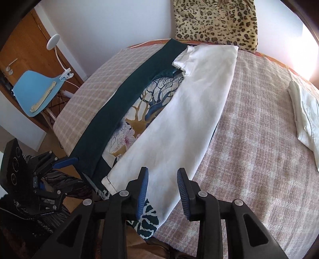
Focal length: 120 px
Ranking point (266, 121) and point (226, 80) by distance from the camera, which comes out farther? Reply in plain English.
point (226, 80)
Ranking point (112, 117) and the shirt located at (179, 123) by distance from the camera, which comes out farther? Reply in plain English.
point (112, 117)
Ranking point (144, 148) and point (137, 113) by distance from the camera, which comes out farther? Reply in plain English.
point (137, 113)
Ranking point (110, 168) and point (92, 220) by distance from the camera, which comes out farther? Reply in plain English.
point (110, 168)
